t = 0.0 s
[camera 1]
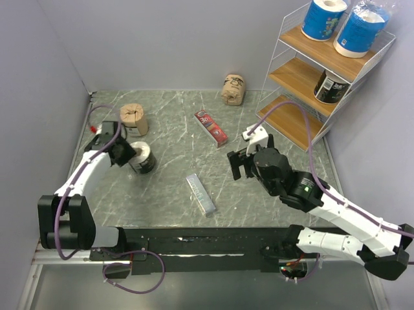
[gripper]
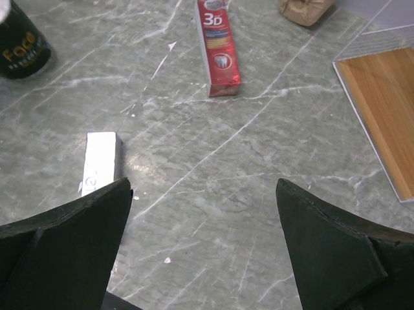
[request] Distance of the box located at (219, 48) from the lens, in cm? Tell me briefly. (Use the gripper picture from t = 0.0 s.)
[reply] About 45.4 centimetres.
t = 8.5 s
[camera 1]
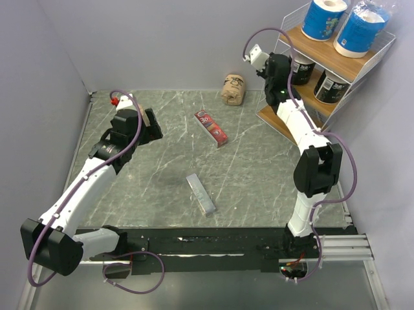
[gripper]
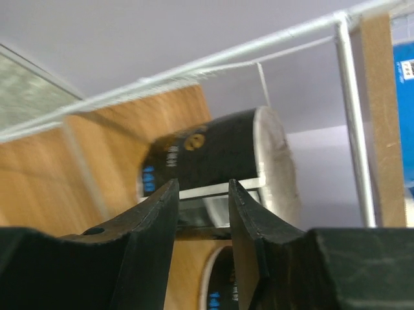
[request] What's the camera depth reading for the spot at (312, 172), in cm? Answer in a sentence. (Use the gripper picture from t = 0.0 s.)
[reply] It's about 44.8 centimetres away.
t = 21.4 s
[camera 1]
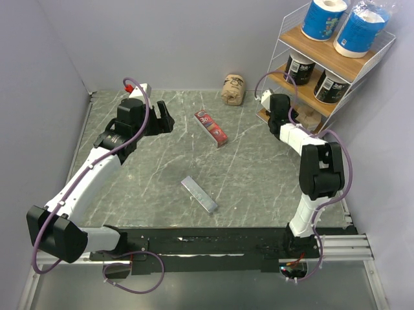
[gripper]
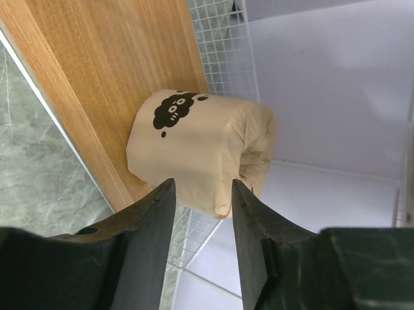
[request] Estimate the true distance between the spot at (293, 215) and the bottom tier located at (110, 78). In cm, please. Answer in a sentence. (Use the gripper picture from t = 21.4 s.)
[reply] The distance is about 27.7 centimetres.
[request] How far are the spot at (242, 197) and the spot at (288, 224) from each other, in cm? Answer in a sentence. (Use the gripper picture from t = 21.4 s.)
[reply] It's about 3.1 centimetres.
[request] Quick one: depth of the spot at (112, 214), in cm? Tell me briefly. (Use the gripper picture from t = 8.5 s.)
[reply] Somewhere near 17.8 centimetres.
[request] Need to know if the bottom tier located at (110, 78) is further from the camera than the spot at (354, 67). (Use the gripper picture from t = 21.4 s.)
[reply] no
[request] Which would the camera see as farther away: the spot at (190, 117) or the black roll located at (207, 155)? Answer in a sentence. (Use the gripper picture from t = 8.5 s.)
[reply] It would be the spot at (190, 117).
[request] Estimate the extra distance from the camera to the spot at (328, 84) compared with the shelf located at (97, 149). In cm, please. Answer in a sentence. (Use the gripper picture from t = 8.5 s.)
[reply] My estimate is 18.1 centimetres.
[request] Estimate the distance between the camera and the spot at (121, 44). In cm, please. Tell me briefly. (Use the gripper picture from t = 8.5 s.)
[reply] Close to 33.8 centimetres.
